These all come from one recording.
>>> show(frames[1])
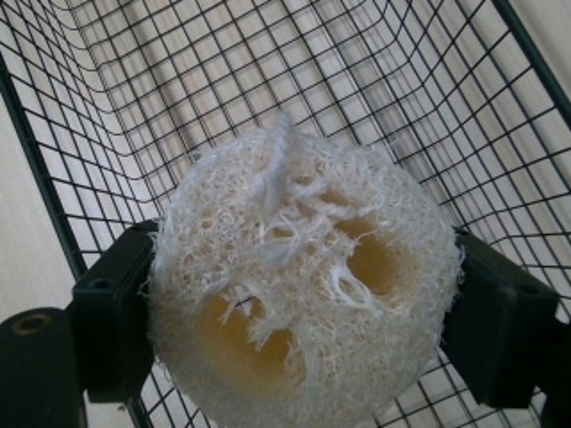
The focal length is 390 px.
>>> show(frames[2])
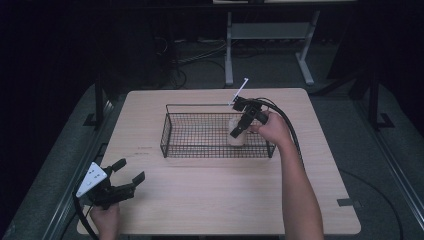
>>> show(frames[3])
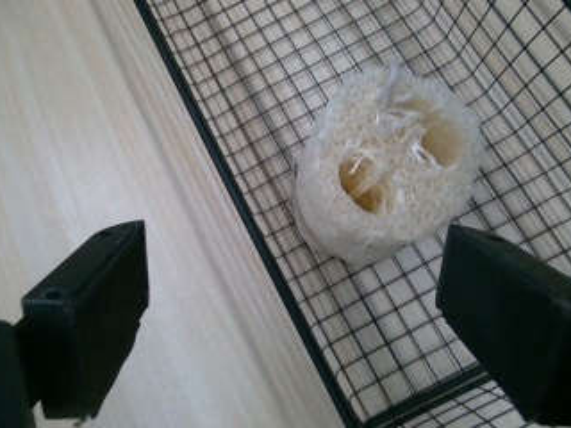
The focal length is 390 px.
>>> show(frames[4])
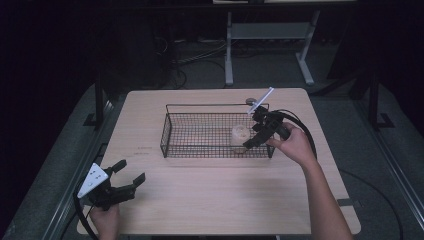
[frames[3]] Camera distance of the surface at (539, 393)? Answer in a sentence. Its depth is about 2.6 inches.
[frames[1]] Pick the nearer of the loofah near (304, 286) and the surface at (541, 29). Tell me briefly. The loofah near (304, 286), it seems.
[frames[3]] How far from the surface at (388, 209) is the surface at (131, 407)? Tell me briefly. roughly 6.7 inches
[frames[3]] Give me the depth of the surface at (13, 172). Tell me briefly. Around 9.0 inches.
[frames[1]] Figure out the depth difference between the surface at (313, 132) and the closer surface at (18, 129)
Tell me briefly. Looks like 3.0 inches.
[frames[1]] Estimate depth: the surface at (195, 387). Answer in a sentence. The depth is 2.6 inches.
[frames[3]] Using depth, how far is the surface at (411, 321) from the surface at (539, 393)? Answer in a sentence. I'd say 5.6 inches.
